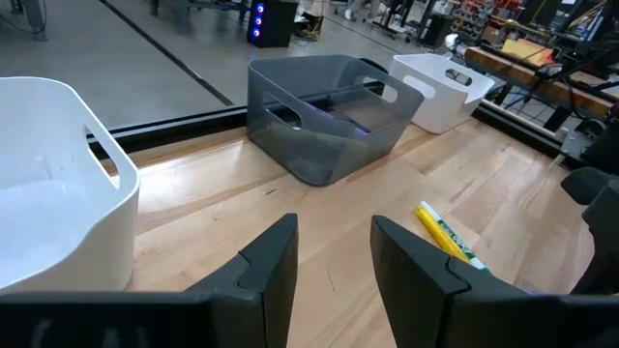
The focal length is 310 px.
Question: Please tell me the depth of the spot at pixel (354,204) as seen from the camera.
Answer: Close to 32.4 cm.

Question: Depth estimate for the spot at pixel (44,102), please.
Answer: That's 21.1 cm.

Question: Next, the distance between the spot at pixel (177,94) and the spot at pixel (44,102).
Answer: Roughly 225.7 cm in a straight line.

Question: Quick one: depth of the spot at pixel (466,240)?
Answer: Approximately 32.3 cm.

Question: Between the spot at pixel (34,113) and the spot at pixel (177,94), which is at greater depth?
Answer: The more distant is the spot at pixel (177,94).

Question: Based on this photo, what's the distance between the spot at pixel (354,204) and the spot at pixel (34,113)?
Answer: Looks like 27.0 cm.

